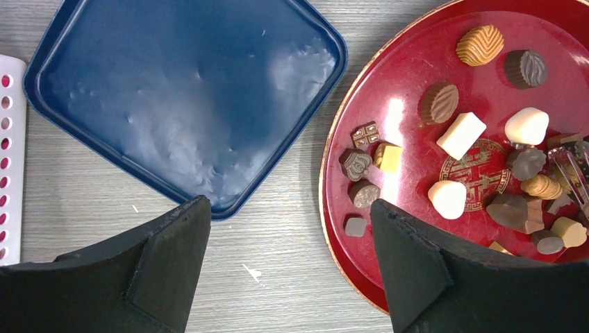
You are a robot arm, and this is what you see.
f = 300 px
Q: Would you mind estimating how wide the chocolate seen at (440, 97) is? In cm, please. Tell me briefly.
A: It measures about 2.7 cm.
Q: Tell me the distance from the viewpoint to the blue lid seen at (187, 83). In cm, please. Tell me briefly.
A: Approximately 23.6 cm.
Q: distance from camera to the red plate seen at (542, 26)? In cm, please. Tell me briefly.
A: Its depth is about 25.0 cm.
